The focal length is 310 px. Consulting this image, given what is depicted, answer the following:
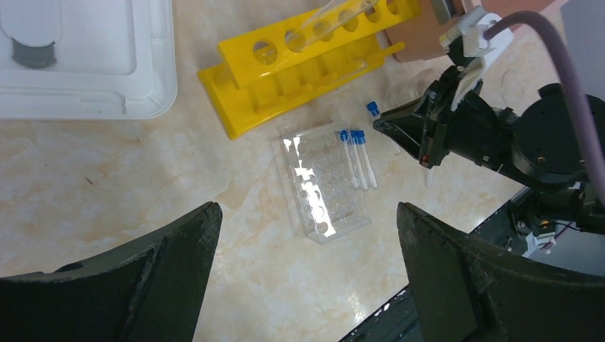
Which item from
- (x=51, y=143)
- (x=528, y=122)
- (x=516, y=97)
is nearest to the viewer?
(x=528, y=122)

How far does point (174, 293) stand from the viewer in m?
0.099

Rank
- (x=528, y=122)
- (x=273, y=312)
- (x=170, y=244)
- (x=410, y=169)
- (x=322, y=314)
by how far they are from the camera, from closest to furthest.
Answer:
(x=170, y=244) → (x=528, y=122) → (x=273, y=312) → (x=322, y=314) → (x=410, y=169)

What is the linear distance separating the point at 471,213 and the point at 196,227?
20.81 inches

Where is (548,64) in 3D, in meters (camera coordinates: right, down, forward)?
(0.498, -0.221, 0.630)

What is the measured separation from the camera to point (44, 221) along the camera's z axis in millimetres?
266

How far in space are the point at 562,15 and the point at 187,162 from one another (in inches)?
32.28

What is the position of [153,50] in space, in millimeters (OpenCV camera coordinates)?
(-149, -116, 294)

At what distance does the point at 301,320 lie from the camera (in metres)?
0.385

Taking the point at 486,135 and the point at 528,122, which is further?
the point at 486,135

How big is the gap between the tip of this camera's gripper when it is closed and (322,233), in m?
0.252

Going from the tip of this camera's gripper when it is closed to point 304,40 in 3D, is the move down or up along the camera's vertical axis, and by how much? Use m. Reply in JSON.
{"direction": "up", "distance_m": 0.137}

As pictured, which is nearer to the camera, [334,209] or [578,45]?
[334,209]

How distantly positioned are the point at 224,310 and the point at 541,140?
33.8 centimetres

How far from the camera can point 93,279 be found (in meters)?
0.062

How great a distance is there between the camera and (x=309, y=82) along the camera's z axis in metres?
0.365

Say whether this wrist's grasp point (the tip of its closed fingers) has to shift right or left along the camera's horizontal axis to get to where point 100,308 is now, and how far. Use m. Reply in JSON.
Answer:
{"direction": "left", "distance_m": 0.044}

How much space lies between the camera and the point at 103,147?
0.934ft

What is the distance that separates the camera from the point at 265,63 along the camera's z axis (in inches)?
10.35

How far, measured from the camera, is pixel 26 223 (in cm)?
26.1

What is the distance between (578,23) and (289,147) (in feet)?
2.408

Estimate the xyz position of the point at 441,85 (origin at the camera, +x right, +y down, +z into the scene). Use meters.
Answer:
(0.131, -0.083, 0.300)

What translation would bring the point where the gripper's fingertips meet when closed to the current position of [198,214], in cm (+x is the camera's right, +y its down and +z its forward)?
(-4.4, -0.2, -2.6)

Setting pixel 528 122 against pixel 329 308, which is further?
pixel 329 308

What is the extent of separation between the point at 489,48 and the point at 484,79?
1.156 ft

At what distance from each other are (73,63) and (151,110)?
7.4cm

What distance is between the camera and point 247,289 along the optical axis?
0.352 metres
